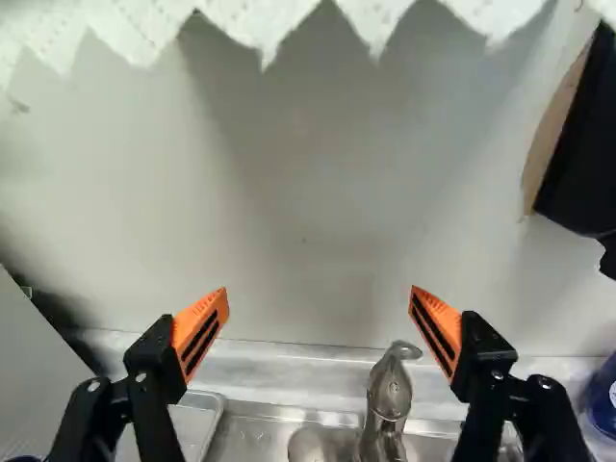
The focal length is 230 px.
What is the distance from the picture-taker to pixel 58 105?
238 millimetres

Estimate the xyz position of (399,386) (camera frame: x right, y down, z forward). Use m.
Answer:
(0.083, 0.149, 0.232)

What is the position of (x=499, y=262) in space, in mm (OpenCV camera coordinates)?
(219, 28, 276)

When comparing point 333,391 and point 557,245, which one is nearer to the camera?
point 557,245

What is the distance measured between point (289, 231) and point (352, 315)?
16.2 cm

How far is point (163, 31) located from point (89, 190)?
0.213 m

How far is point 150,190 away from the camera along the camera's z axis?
0.277 metres

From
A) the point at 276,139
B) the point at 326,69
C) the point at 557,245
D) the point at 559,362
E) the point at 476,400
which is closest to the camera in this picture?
the point at 476,400

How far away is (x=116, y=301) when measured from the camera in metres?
0.388

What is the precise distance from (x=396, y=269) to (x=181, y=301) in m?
0.334

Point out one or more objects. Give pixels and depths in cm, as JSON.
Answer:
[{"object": "faucet", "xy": [389, 400], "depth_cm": 23.5}, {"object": "tray", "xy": [198, 418], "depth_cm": 37.9}]

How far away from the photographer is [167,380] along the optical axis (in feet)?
0.364

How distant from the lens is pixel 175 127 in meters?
0.238

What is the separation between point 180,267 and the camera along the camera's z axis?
33.3 cm

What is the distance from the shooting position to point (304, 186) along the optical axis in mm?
254

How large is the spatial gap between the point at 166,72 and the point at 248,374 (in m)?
0.438

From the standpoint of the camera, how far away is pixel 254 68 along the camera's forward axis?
0.207m
